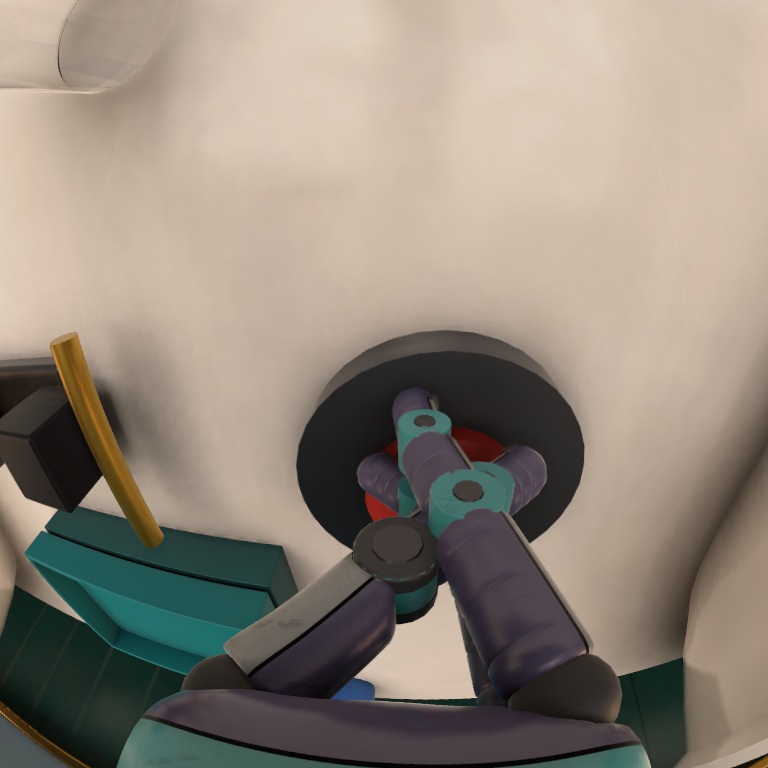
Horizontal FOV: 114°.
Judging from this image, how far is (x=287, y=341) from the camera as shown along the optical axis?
0.135 m

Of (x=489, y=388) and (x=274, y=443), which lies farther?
(x=274, y=443)

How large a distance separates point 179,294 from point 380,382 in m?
0.083

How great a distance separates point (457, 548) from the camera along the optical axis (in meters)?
0.061

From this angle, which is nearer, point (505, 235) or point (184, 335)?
point (505, 235)

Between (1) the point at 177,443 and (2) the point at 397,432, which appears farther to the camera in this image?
(1) the point at 177,443

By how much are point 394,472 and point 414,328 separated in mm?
49

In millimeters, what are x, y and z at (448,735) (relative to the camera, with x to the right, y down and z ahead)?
(7, 37, 28)

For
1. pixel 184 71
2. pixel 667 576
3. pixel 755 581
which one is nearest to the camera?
pixel 184 71

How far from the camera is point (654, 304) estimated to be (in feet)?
0.382

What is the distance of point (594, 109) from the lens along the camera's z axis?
0.088 m

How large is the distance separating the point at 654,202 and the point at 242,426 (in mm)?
181

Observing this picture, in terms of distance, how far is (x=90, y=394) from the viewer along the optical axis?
0.110 metres

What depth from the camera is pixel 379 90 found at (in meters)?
0.093

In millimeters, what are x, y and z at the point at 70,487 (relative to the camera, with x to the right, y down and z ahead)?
(-130, 43, 119)

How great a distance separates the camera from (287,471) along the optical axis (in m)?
0.164

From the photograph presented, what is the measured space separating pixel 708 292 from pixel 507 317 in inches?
3.45

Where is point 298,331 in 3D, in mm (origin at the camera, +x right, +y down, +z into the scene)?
(-30, -18, 133)

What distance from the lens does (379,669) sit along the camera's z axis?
0.276 m

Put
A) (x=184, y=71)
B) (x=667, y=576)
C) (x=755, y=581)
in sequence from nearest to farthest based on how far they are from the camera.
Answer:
(x=184, y=71)
(x=755, y=581)
(x=667, y=576)

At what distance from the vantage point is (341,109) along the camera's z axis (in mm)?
96

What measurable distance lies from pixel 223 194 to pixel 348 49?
0.063m

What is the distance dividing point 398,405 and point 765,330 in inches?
6.78
